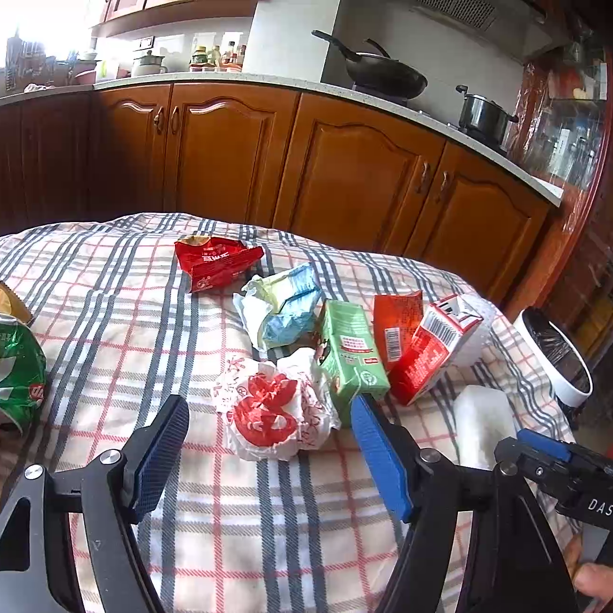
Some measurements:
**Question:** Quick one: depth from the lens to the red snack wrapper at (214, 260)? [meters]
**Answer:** 0.269 m

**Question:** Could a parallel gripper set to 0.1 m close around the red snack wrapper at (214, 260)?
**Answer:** Yes

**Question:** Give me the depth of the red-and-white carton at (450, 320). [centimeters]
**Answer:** 17.8 cm

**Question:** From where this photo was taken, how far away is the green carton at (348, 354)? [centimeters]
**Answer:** 19.2 cm

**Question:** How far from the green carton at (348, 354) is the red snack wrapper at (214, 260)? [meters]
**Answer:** 0.152 m

